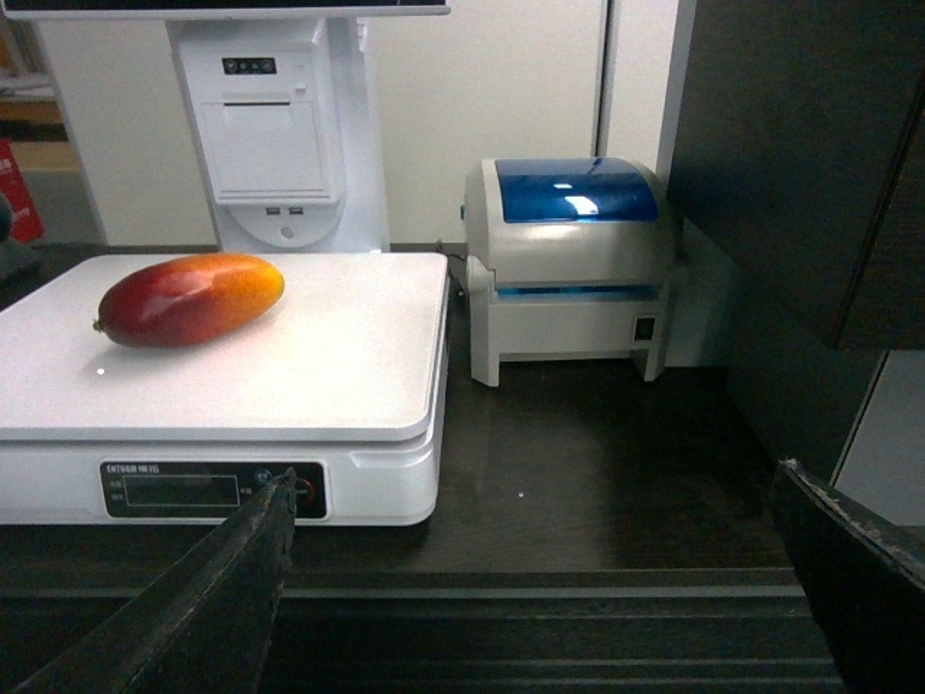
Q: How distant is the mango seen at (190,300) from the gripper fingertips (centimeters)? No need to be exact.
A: 34 cm
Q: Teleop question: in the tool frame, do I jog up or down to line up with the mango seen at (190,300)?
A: down
